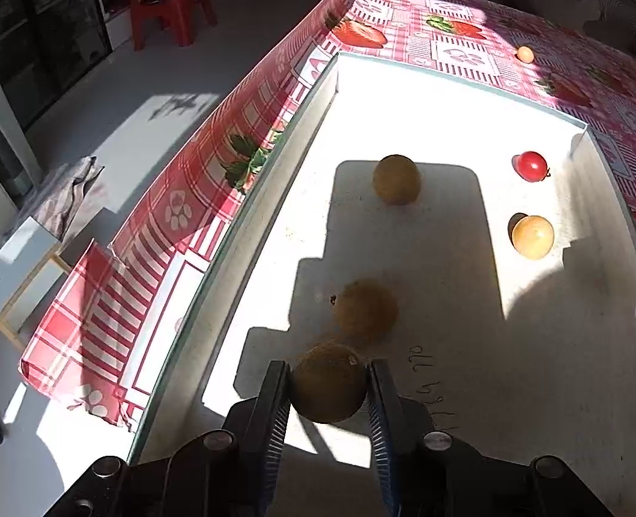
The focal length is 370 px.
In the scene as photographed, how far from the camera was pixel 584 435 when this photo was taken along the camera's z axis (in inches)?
4.79

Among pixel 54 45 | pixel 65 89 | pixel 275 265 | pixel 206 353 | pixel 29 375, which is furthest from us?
pixel 65 89

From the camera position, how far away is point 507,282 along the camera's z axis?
0.554 feet

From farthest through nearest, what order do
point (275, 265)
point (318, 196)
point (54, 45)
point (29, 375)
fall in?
point (54, 45), point (318, 196), point (275, 265), point (29, 375)

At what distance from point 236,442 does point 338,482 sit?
0.202ft

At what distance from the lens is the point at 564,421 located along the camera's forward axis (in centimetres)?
12.6

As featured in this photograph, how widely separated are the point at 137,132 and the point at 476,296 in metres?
1.339

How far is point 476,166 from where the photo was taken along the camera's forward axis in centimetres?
22.1

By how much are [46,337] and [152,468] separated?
66mm

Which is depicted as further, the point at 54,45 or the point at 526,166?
the point at 54,45

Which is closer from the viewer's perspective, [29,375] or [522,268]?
[29,375]

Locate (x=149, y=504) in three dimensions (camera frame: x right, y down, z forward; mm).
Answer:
(-36, 52, 60)

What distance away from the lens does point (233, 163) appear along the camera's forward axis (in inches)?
7.64

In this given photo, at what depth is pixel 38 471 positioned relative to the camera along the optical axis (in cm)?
56.5

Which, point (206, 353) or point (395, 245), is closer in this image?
point (206, 353)

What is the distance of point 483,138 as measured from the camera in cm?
24.1

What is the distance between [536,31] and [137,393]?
0.703 meters

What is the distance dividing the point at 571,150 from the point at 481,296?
177mm

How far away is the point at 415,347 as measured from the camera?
0.487 ft

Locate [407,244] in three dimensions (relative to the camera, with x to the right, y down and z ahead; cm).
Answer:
(4.5, -0.7, 18.1)

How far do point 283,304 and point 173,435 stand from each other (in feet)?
0.239

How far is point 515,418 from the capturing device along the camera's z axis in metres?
0.129

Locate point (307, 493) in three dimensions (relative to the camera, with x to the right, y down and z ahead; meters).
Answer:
(-0.004, 0.084, 0.114)
